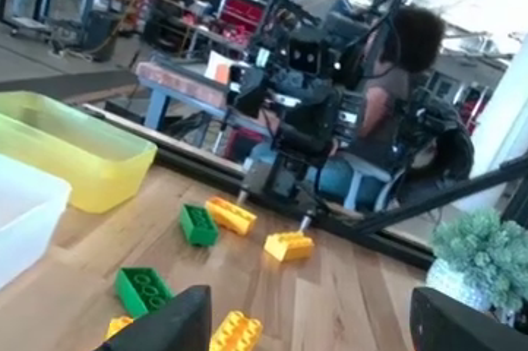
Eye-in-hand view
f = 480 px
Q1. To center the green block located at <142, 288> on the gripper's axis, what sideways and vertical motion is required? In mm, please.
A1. left: 122 mm / down: 126 mm

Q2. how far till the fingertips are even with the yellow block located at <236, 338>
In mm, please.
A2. approx. 226 mm

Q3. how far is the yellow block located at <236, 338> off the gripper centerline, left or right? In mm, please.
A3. left: 43 mm

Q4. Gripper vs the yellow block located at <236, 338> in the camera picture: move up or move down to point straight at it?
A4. down

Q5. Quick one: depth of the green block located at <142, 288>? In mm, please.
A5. approx. 391 mm

